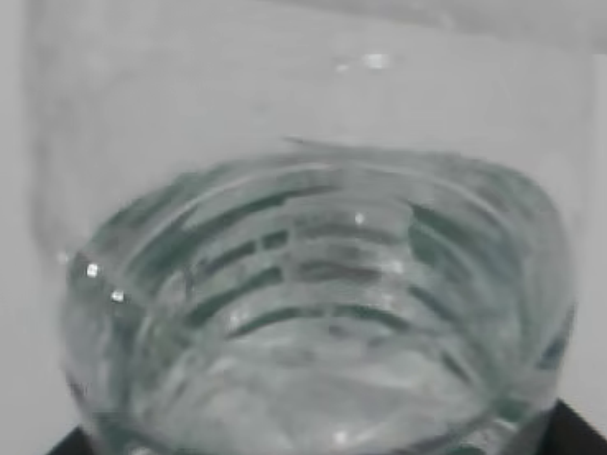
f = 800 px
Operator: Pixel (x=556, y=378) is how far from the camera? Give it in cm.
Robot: I'd estimate 20.1 cm.
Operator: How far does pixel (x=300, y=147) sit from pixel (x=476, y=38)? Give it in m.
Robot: That's roughly 0.125 m.
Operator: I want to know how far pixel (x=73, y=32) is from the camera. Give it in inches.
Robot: I'd estimate 15.9 in.
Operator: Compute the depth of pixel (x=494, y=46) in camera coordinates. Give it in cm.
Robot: Around 37.7 cm.
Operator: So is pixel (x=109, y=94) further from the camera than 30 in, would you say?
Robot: No.
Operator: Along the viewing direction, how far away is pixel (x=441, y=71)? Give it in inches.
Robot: Pixel (x=441, y=71) sits about 14.2 in away.
